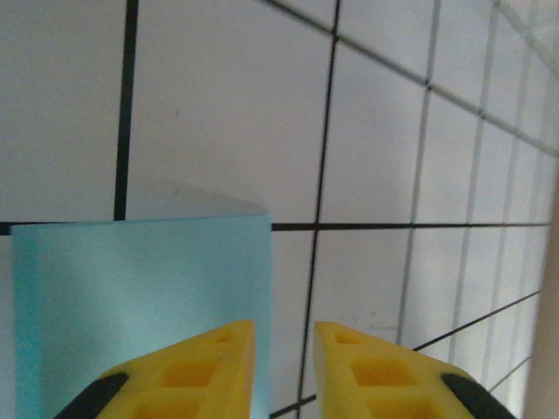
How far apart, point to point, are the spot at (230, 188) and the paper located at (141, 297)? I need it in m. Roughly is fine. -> roughly 0.06 m
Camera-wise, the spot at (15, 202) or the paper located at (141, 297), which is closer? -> the spot at (15, 202)
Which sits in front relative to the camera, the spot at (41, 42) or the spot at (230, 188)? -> the spot at (41, 42)
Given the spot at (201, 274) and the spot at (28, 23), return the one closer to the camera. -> the spot at (28, 23)
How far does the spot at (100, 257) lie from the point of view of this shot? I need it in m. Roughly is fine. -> roughly 0.12 m
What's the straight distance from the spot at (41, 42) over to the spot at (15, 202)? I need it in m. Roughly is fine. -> roughly 0.05 m
